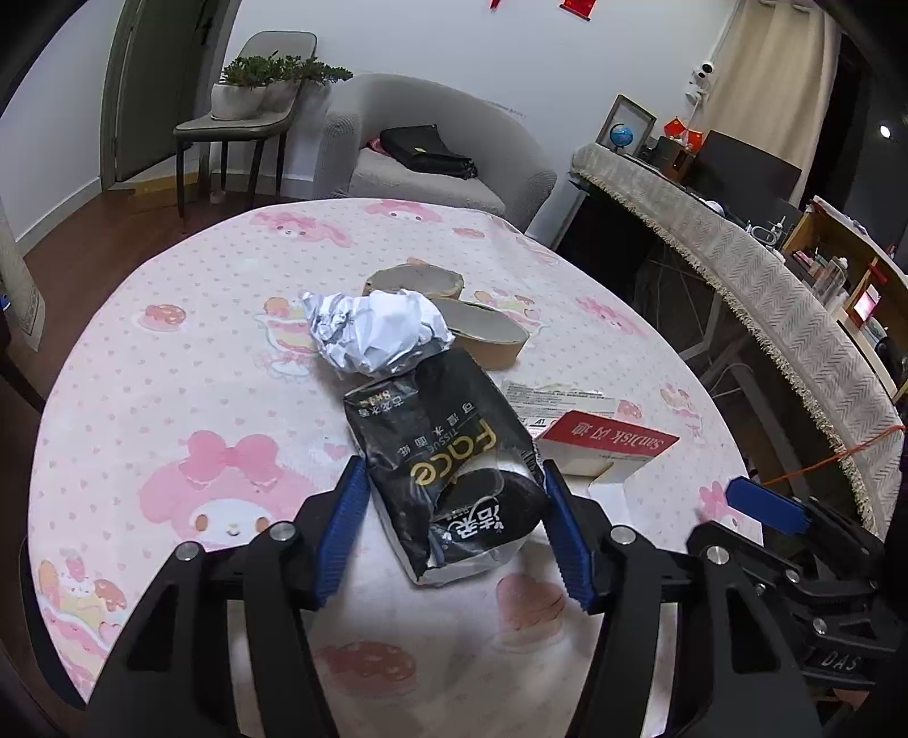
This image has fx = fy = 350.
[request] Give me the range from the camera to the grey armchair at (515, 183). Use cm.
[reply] About 95.7cm
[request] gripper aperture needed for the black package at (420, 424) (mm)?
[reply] About 53mm
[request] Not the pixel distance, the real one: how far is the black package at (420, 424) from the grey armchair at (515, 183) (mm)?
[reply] About 1063mm
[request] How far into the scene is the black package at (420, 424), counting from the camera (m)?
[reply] About 0.118m
